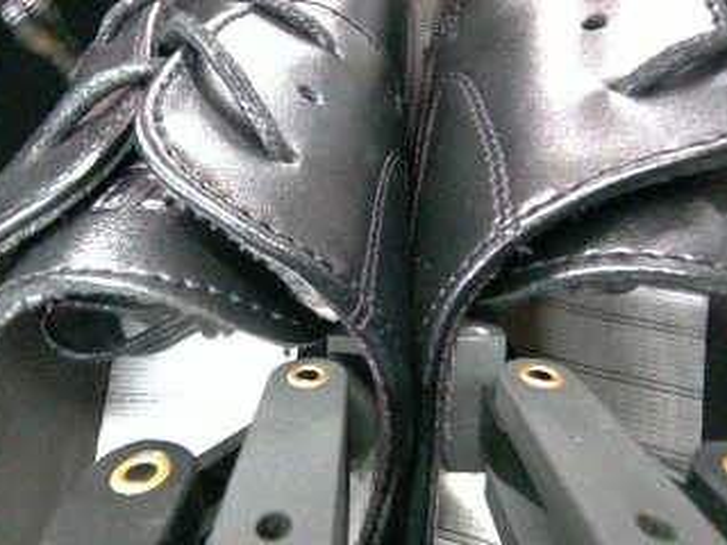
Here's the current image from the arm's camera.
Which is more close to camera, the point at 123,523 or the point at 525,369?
point at 123,523
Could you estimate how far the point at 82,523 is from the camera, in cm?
5.0
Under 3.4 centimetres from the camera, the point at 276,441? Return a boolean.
False
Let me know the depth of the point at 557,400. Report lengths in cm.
6.8
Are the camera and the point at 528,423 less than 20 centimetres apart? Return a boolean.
True
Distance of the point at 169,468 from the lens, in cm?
5.7
